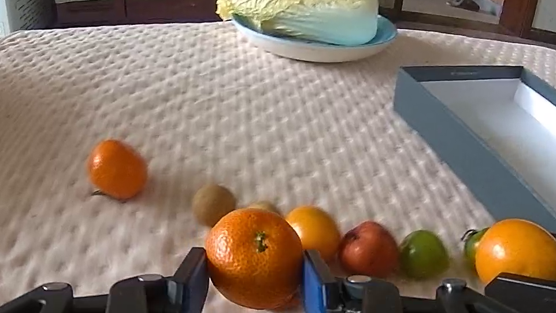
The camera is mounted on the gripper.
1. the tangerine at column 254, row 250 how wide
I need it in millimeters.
approx. 33 millimeters
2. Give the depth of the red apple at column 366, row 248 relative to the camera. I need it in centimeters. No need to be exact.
approx. 22 centimeters
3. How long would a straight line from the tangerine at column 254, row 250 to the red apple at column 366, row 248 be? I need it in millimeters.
approx. 95 millimeters
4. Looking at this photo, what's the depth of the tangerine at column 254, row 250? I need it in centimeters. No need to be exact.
approx. 14 centimeters
